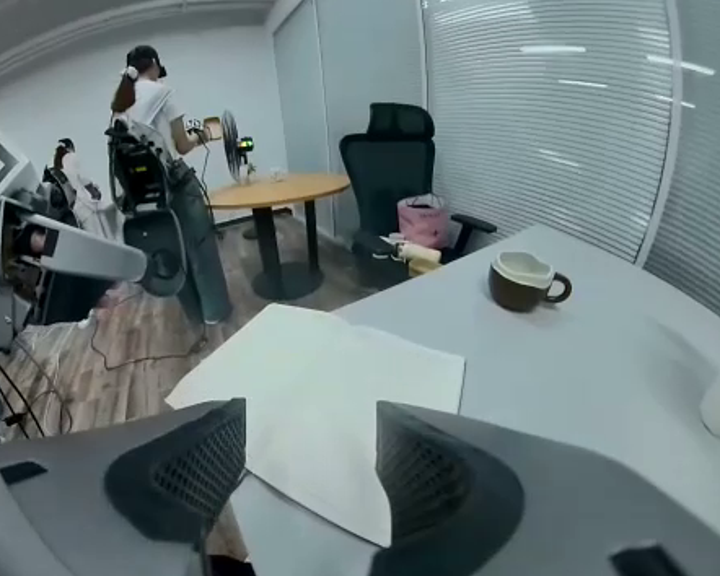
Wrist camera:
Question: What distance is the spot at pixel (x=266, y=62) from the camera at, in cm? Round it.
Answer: 200 centimeters

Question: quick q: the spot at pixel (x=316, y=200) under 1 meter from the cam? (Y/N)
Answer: N

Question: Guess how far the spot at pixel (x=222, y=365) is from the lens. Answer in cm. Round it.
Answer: 26 centimeters

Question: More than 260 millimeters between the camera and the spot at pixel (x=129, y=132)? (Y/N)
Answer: Y

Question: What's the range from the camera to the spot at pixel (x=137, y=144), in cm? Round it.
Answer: 63 centimeters

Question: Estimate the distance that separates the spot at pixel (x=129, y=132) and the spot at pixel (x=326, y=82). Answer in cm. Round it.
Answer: 162 centimeters

